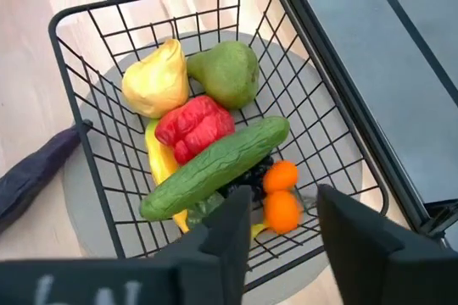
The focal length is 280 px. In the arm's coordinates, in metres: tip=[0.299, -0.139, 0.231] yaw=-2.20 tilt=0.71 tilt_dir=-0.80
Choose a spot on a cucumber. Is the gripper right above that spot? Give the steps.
Cucumber: at (235, 152)
Where the gripper would land: (241, 234)
Offset right in the image ≈ -0.017 m
Offset up in the image ≈ 0.062 m
Image right, in the arm's axes = (cos(yaw), sin(yaw)) = (cos(-2.20), sin(-2.20)) = (-0.589, -0.808)
Image up, in the arm's axes = (-sin(yaw), cos(yaw)) = (0.808, -0.589)
Move = offset right × image right + offset up × image up = -0.017 × (-0.589, -0.808) + 0.062 × (0.808, -0.589) = (0.060, -0.023) m
New position = tip + move = (0.299, -0.139) + (0.060, -0.023) = (0.359, -0.162) m
Length of the move = √(0.060² + (-0.023)²) = 0.064 m
Lined up (within 0.02 m)? 0.064 ≥ 0.02, so no
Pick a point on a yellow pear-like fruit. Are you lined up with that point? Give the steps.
Yellow pear-like fruit: at (154, 81)
Where the gripper would land: (241, 234)
Offset right in the image ≈ -0.101 m
Offset up in the image ≈ 0.145 m
Image right, in the arm's axes = (cos(yaw), sin(yaw)) = (cos(-2.20), sin(-2.20)) = (-0.589, -0.808)
Image up, in the arm's axes = (-sin(yaw), cos(yaw)) = (0.808, -0.589)
Move = offset right × image right + offset up × image up = -0.101 × (-0.589, -0.808) + 0.145 × (0.808, -0.589) = (0.177, -0.004) m
New position = tip + move = (0.299, -0.139) + (0.177, -0.004) = (0.476, -0.143) m
Length of the move = √(0.177² + (-0.004)²) = 0.177 m
Lined up (within 0.02 m)? 0.177 ≥ 0.02, so no
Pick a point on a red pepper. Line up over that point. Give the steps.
Red pepper: at (199, 122)
Where the gripper would land: (241, 234)
Offset right in the image ≈ -0.051 m
Offset up in the image ≈ 0.099 m
Image right, in the arm's axes = (cos(yaw), sin(yaw)) = (cos(-2.20), sin(-2.20)) = (-0.589, -0.808)
Image up, in the arm's axes = (-sin(yaw), cos(yaw)) = (0.808, -0.589)
Move = offset right × image right + offset up × image up = -0.051 × (-0.589, -0.808) + 0.099 × (0.808, -0.589) = (0.110, -0.017) m
New position = tip + move = (0.299, -0.139) + (0.110, -0.017) = (0.409, -0.156) m
Length of the move = √(0.110² + (-0.017)²) = 0.111 m
Lined up before moving (within 0.02 m)? 0.111 ≥ 0.02, so no
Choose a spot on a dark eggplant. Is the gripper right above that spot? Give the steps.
Dark eggplant: at (19, 186)
Where the gripper would land: (241, 234)
Offset right in the image ≈ -0.232 m
Offset up in the image ≈ 0.042 m
Image right, in the arm's axes = (cos(yaw), sin(yaw)) = (cos(-2.20), sin(-2.20)) = (-0.589, -0.808)
Image up, in the arm's axes = (-sin(yaw), cos(yaw)) = (0.808, -0.589)
Move = offset right × image right + offset up × image up = -0.232 × (-0.589, -0.808) + 0.042 × (0.808, -0.589) = (0.171, 0.163) m
New position = tip + move = (0.299, -0.139) + (0.171, 0.163) = (0.470, 0.024) m
Length of the move = √(0.171² + 0.163²) = 0.236 m
Lined up (within 0.02 m)? 0.236 ≥ 0.02, so no
